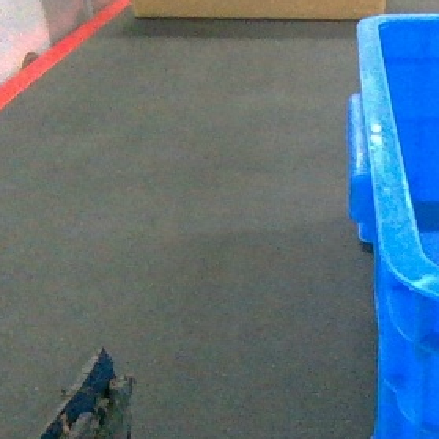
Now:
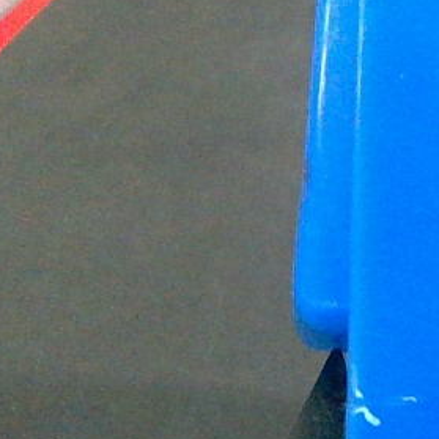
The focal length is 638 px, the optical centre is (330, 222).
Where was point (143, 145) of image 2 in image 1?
[145, 175]
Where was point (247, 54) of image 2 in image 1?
[235, 106]
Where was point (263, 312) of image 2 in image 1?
[282, 290]
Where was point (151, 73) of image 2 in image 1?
[145, 123]
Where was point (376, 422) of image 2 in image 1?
moved
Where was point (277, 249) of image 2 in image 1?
[287, 243]
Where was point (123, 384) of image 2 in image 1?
[149, 355]
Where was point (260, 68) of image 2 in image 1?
[249, 115]
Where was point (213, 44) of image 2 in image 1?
[201, 101]
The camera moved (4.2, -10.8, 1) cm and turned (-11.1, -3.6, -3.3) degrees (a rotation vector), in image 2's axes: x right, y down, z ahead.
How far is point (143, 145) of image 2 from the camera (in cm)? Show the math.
In image 1: (145, 175)
Lens distortion: small
Without the rotation = (145, 175) rotated by (11.1, 3.6, 3.3) degrees = (189, 39)
Disparity in y = 39 − 145 = -106 px
Pixels from centre = 39 − 222 = -183 px
Depth = (focal length × move down − pixels from centre × move ahead) ÷ disparity = (638 × (-10.8) − (-183) × 1) ÷ (-106) = (-6890.4 − (-183)) ÷ (-106) = -6707.4 ÷ (-106) = 63.3 cm
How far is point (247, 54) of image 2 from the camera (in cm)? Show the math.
In image 1: (235, 106)
Lens distortion: small
Without the rotation = (235, 106) rotated by (11.1, 3.6, 3.3) degrees = (282, -31)
Disparity in y = -31 − 54 = -85 px
Pixels from centre = -31 − 222 = -253 px
Depth = (focal length × move down − pixels from centre × move ahead) ÷ disparity = (638 × (-10.8) − (-253) × 1) ÷ (-85) = (-6890.4 − (-253)) ÷ (-85) = -6637.4 ÷ (-85) = 78.1 cm
